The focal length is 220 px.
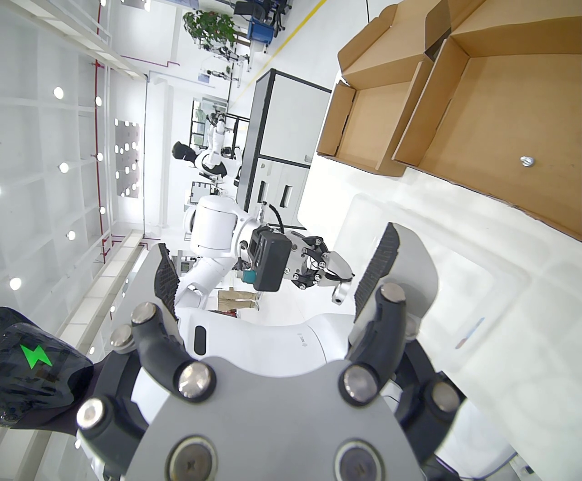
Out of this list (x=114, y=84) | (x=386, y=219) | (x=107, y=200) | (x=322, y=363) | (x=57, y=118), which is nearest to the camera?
(x=322, y=363)

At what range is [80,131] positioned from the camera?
414.3 centimetres

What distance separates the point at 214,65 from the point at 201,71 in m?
0.330

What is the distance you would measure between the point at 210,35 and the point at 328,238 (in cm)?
536.9

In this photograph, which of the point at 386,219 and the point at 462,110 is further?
the point at 386,219

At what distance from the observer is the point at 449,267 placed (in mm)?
358

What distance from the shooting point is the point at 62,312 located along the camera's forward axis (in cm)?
417.0

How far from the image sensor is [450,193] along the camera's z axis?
1.208ft

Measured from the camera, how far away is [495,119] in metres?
0.304

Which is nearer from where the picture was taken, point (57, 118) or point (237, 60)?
point (57, 118)

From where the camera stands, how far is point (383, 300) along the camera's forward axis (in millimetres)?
73

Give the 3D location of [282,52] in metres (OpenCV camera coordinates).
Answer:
(0.052, -3.090, 3.568)

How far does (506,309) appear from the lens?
0.277 meters

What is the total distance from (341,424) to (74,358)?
57.1 cm

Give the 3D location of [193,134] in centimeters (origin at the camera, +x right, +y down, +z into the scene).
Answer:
(-200.0, -229.3, 499.8)

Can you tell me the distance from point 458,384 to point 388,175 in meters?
0.393

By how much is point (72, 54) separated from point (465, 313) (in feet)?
19.859

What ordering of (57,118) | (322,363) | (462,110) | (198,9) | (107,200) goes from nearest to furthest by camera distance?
1. (462,110)
2. (322,363)
3. (57,118)
4. (198,9)
5. (107,200)

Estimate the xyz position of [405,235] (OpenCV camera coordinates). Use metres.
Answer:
(0.051, 0.001, 0.087)

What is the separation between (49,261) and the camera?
12.552ft

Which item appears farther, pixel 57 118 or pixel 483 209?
pixel 57 118

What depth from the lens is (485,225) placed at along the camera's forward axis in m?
0.313

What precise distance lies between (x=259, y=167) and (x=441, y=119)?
0.741 meters
